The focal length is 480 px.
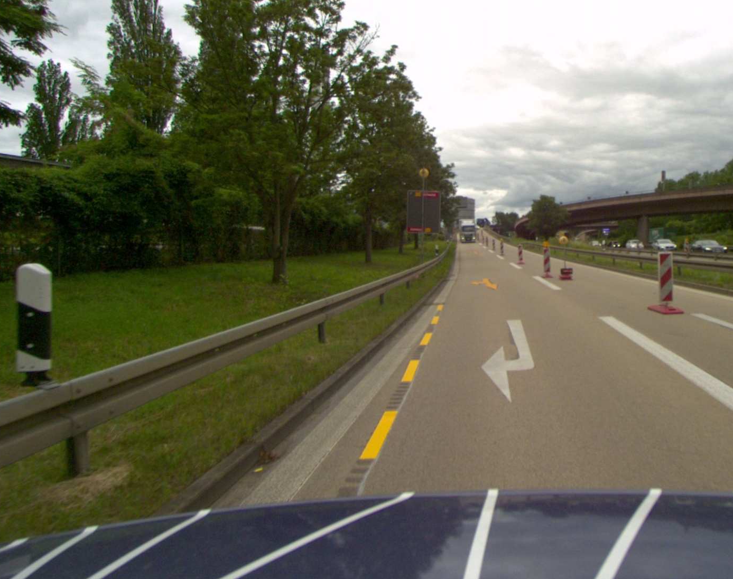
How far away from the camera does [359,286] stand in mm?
17368

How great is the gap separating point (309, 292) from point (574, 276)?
1196 cm

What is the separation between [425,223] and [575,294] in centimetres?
679

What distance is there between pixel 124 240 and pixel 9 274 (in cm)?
297

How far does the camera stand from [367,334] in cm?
845

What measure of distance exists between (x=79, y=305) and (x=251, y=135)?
18.5ft

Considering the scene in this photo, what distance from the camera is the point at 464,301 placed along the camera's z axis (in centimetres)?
1379

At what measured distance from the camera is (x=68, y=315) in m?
9.75

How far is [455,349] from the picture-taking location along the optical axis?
25.5ft

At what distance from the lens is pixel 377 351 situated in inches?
298

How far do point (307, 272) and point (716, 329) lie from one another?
14721mm

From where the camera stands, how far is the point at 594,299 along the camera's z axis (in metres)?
12.1

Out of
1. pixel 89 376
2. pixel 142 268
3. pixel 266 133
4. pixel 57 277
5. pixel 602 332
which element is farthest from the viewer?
pixel 142 268

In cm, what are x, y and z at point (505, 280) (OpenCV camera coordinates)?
(591, -33, 1944)

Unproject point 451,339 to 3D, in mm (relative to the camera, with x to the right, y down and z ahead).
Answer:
(1598, 898, 8639)

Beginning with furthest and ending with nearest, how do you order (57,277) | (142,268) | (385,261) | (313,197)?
(385,261), (313,197), (142,268), (57,277)

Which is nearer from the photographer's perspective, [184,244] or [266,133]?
[266,133]

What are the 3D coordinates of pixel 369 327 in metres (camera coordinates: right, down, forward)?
(0.17, 0.67, 8.93)

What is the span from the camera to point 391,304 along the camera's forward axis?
12.3 m

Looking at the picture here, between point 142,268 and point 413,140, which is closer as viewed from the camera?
point 142,268

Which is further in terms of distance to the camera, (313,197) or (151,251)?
(313,197)

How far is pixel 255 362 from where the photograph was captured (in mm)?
5164

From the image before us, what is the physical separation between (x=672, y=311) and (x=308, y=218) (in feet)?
78.1
